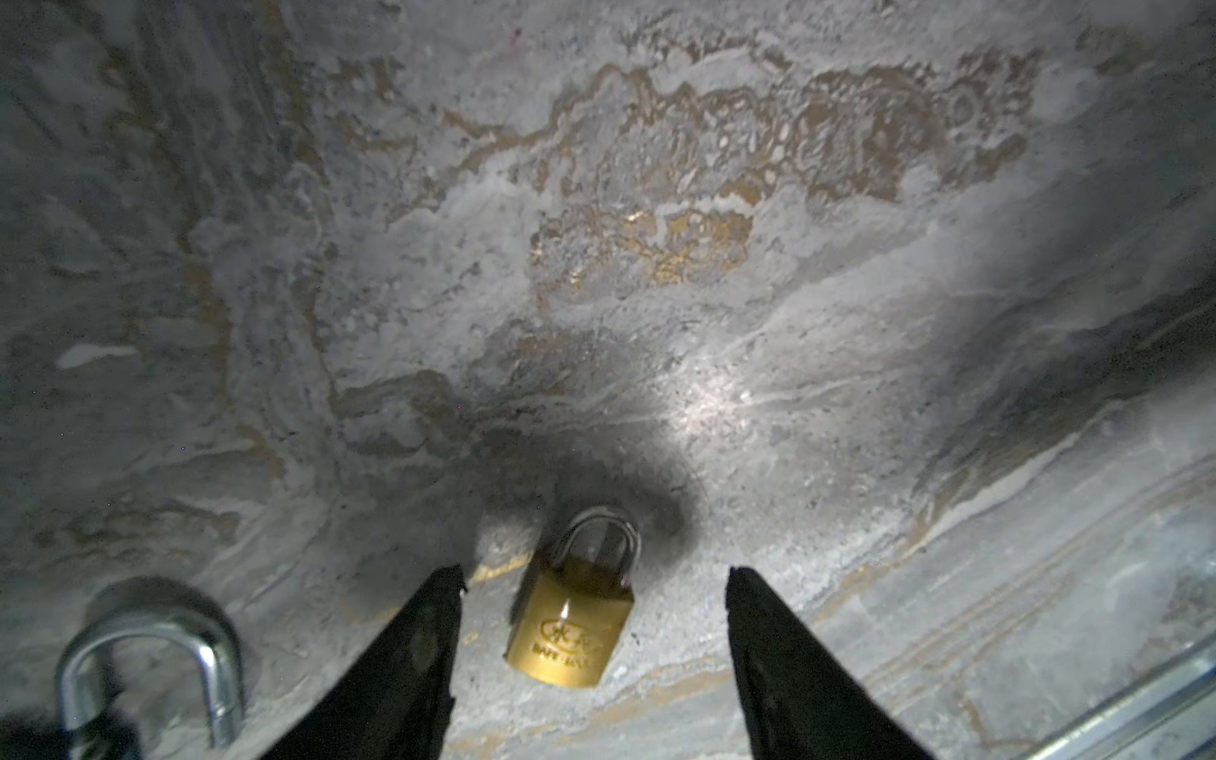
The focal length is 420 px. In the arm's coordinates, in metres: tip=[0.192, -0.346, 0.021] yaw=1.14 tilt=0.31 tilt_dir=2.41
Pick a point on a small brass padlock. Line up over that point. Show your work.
Small brass padlock: pixel (567, 629)
Where the gripper would land: (592, 585)
Offset right in the image ≈ -0.006 m
Offset up in the image ≈ -0.009 m
Image right, in the arm's axes = (cos(yaw), sin(yaw)) = (cos(1.14), sin(1.14)) = (0.418, 0.909)
Image up, in the arm's axes = (-sin(yaw), cos(yaw)) = (-0.909, 0.418)
Move = offset right * image right + offset up * image up = -0.006 * (0.418, 0.909) + (-0.009) * (-0.909, 0.418) = (0.006, -0.009) m
Target = tip + move = (0.192, -0.346) + (0.006, -0.009) = (0.198, -0.355) m
Distance to move = sqrt(0.006^2 + (-0.009)^2) = 0.011 m
Already lined up (within 0.02 m)? 0.011 < 0.02, so yes
